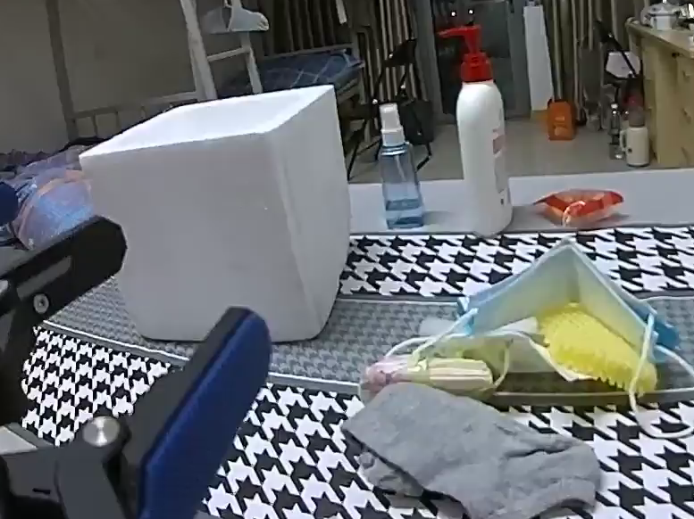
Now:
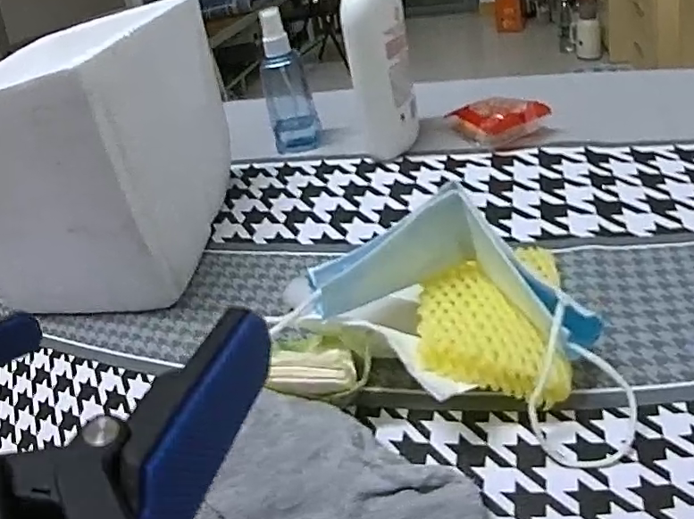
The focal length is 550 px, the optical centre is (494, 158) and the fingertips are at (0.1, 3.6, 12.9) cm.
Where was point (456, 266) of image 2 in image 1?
[564, 305]
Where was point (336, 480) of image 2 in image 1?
[487, 444]
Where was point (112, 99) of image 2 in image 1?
[288, 162]
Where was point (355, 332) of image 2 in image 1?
[498, 342]
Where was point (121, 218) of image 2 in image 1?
[284, 261]
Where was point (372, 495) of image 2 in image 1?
[514, 455]
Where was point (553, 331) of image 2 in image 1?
[646, 337]
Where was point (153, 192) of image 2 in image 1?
[308, 244]
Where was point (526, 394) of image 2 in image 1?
[625, 384]
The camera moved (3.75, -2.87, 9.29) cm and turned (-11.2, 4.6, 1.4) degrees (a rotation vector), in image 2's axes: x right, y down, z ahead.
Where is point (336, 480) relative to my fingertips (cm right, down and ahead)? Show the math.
Same point in image 1: (487, 444)
Lens distortion: too large to triangulate
Depth ≈ 17.3 cm
Right of the camera ≈ -5.9 cm
Down from the camera ≈ 12.0 cm
From the fingertips = (right, down, depth) - fingertips = (-5.9, 12.0, 17.3) - (0.1, 3.6, 12.9) = (-6.0, 8.4, 4.4) cm
If I closed now, would that point be between the fingertips? no
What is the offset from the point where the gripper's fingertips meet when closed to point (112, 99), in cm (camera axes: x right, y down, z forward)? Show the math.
Same point in image 1: (288, 162)
Lens distortion: too large to triangulate
Depth ≈ 23.9 cm
Right of the camera ≈ -20.3 cm
Down from the camera ≈ -3.1 cm
From the fingertips = (right, down, depth) - fingertips = (-20.3, -3.1, 23.9) - (0.1, 3.6, 12.9) = (-20.4, -6.7, 11.0) cm
If I closed now, would that point be between the fingertips? no
